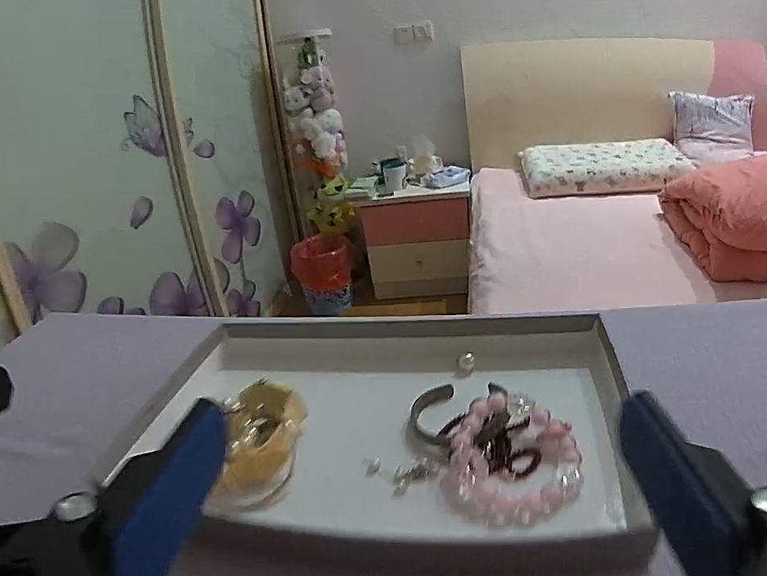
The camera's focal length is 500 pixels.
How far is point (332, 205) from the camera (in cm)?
214.9
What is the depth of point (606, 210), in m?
1.58
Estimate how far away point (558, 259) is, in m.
1.29
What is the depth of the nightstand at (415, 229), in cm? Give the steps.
Real span ≈ 46.4 cm
Edge pixels: (412, 186), (421, 295)
Span in pixels = √((421 − 412)² + (295 − 186)²) = 109 px
Distance = focal length × real span ÷ span in pixels = 500 × 46.4 ÷ 109 = 212.8 cm
